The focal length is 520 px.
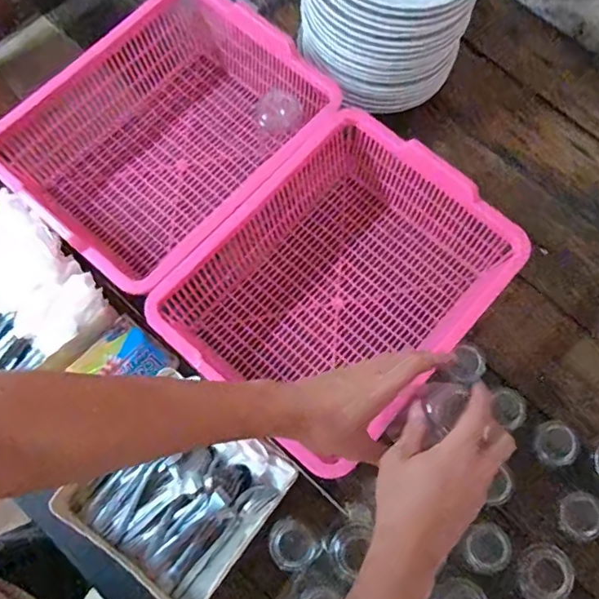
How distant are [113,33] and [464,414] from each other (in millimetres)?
677

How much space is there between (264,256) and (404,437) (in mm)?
361

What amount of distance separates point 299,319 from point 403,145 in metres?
0.262

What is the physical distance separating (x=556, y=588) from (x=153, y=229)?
0.687 m

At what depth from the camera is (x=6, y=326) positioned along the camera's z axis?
68.7cm

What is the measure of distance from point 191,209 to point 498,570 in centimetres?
61.6

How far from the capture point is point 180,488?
61.0cm

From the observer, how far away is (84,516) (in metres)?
0.626

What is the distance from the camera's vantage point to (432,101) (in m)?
0.796

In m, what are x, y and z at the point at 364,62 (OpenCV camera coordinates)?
(0.090, -0.321, 0.745)

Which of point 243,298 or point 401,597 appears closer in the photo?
point 401,597

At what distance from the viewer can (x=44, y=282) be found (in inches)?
25.60

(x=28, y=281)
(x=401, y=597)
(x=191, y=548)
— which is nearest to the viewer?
(x=401, y=597)

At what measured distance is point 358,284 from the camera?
28.59 inches

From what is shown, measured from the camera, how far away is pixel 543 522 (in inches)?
21.99

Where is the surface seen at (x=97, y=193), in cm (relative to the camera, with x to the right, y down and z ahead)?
(-29.1, -15.0, 78.9)

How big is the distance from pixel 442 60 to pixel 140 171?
0.456 metres

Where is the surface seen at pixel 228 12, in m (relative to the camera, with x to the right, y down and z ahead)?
(-0.096, -0.386, 0.753)

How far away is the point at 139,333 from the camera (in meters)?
0.667

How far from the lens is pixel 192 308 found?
690 mm

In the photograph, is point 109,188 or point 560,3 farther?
point 560,3

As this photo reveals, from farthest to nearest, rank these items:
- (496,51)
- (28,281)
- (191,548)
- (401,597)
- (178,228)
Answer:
(496,51) → (178,228) → (28,281) → (191,548) → (401,597)

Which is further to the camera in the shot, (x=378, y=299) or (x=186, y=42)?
(x=186, y=42)
